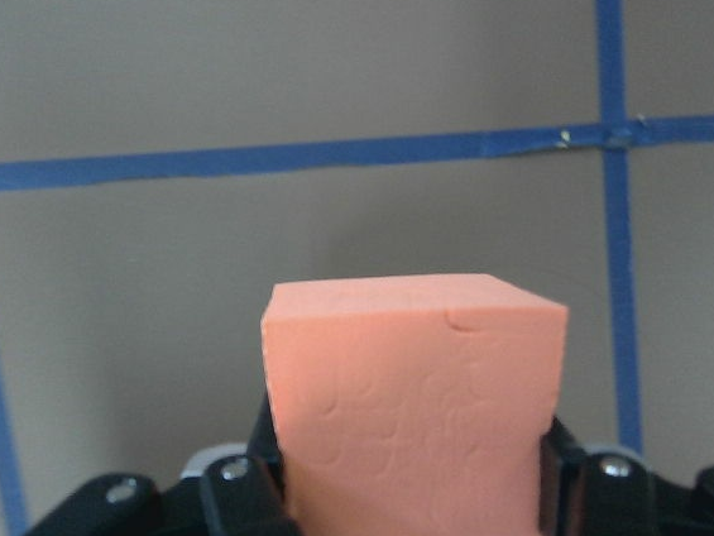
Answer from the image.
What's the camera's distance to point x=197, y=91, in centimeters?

21.6 centimeters.

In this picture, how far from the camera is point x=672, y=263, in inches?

The depth is 9.0 inches.

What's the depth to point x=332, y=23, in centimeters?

21.6 centimeters, roughly.

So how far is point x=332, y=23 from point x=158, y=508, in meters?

Looks like 0.174 meters.

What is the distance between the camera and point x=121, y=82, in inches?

It's about 8.4 inches away.

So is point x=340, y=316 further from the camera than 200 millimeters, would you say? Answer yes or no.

no

